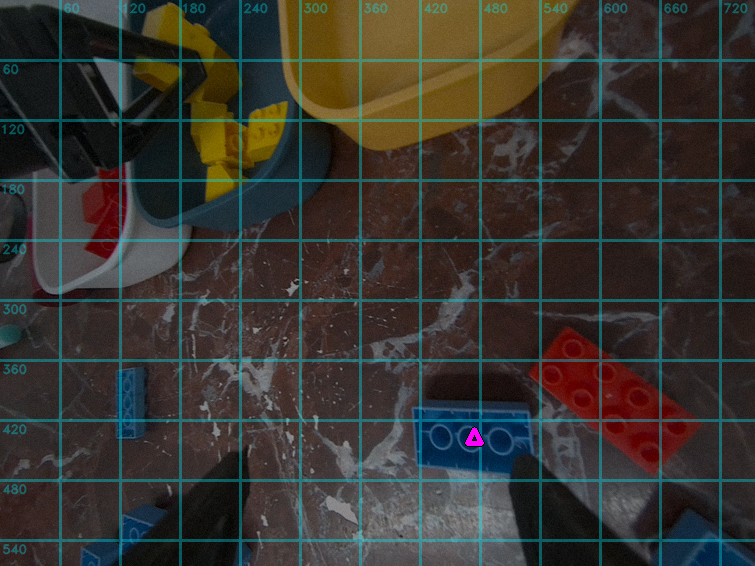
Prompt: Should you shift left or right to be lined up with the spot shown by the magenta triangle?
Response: right

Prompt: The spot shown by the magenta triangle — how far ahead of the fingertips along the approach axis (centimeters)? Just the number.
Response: 6.3

